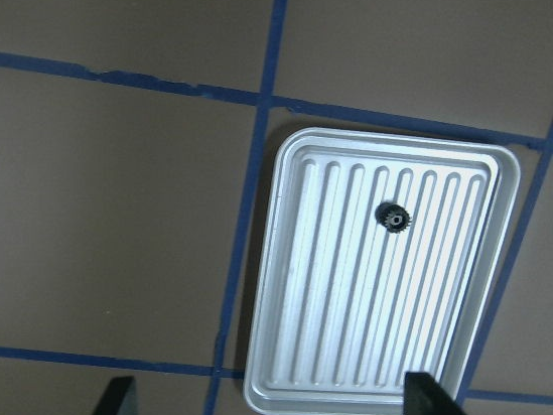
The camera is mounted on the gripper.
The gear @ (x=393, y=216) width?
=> I'd put it at 2.7 centimeters.
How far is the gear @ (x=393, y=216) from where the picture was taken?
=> Somewhere near 37.9 centimeters.
